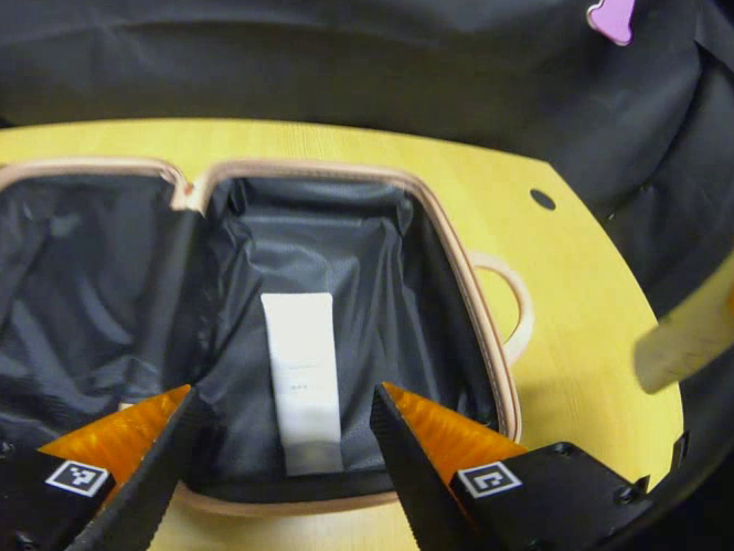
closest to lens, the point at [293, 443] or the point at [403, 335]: point at [293, 443]
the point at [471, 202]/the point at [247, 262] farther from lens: point at [471, 202]
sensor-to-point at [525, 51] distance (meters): 0.390
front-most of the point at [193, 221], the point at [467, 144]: point at [193, 221]
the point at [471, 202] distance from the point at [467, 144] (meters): 0.169
